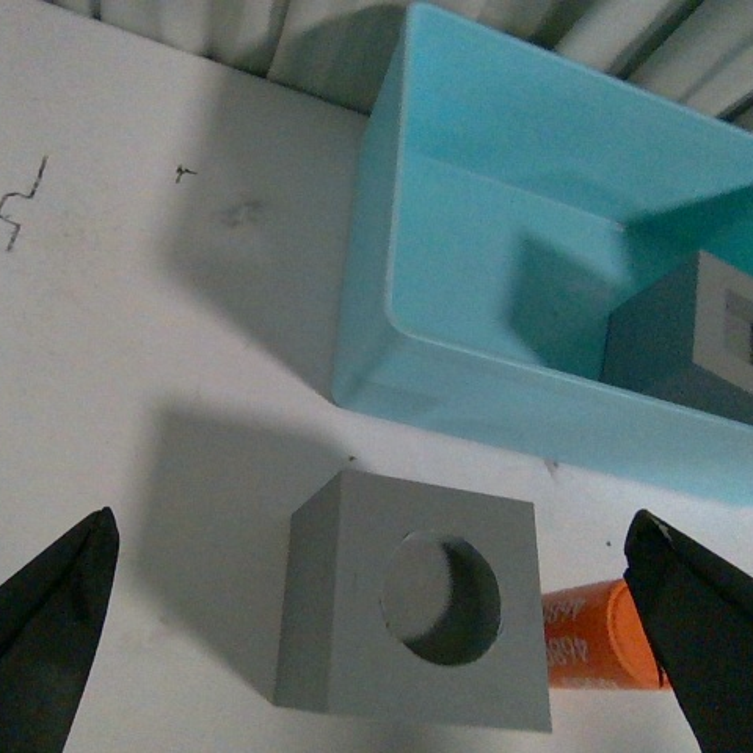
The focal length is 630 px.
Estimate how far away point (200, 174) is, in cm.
40.4
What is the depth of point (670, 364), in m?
0.35
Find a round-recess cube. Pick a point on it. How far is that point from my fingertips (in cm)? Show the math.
Where the fingertips would meet: pixel (357, 518), depth ~ 10.2 cm
Round-recess cube: pixel (416, 615), depth ~ 24.4 cm
Ahead = object depth - fingertip depth = 24.4 - 10.2 = 14.2 cm
Right of the fingertips ~ 3.6 cm
Down from the fingertips ~ 6.8 cm
Straight-line distance = sqrt(ahead**2 + right**2 + down**2) = sqrt(14.2**2 + 3.6**2 + 6.8**2) = 16.2 cm
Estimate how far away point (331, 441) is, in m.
0.35
